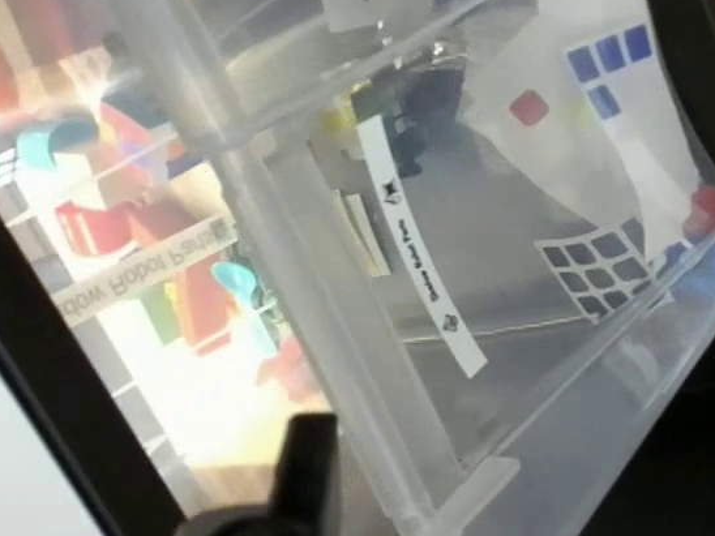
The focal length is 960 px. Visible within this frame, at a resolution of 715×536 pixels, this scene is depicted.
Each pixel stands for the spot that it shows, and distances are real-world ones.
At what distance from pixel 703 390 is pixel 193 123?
357 millimetres

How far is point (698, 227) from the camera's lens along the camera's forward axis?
0.445 m

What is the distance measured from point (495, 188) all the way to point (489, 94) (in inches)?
1.53

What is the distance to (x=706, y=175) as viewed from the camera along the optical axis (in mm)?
464

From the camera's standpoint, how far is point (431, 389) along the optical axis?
11.62 inches

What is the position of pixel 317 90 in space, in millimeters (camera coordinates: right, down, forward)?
(-11, -51, 286)

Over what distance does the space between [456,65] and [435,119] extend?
1.19 inches

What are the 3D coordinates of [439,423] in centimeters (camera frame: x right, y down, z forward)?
(2.4, 4.6, 28.0)

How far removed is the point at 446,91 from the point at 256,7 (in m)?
0.097

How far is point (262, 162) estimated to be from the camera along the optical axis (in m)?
0.253

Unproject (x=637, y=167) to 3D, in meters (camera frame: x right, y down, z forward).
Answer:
(0.128, -0.046, 0.434)

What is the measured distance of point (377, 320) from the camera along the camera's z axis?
271 mm

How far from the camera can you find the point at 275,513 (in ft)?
0.397

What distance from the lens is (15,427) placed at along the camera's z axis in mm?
217

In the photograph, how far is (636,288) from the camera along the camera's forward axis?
1.309 ft

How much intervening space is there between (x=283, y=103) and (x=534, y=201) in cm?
14.1

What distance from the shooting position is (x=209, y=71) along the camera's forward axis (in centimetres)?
24.4

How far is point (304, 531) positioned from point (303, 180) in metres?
0.157
